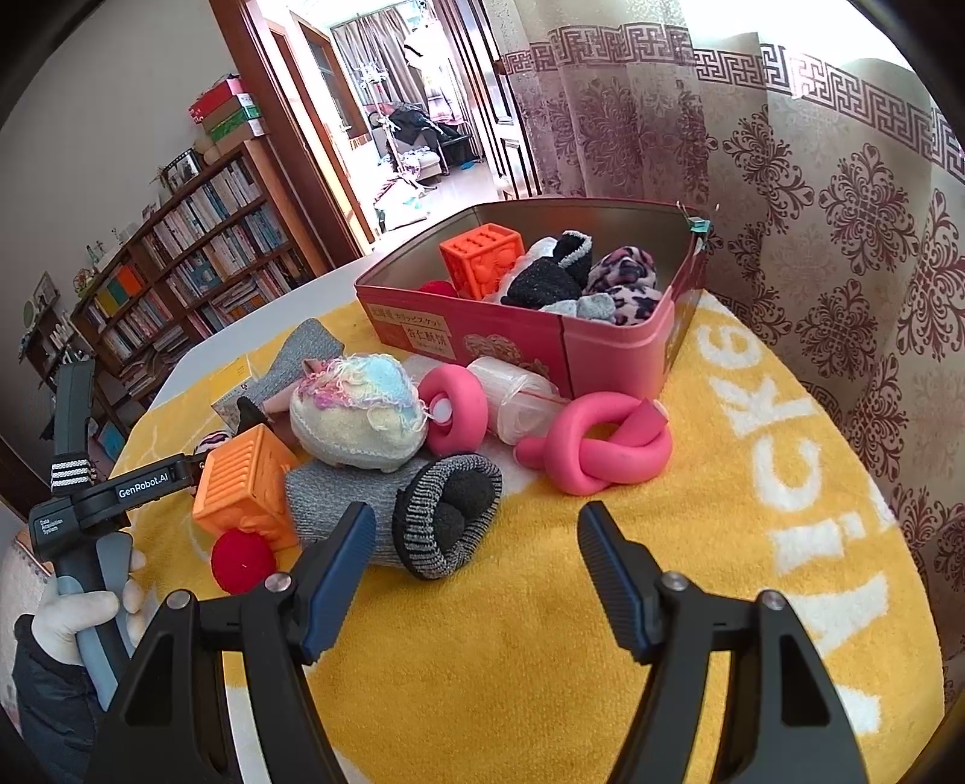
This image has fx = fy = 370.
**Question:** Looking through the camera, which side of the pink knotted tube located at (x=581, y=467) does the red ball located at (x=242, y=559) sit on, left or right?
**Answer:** Left.

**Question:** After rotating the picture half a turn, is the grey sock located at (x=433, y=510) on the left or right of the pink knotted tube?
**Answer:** Right.

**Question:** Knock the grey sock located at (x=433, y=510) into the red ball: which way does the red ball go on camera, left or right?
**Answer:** Left.

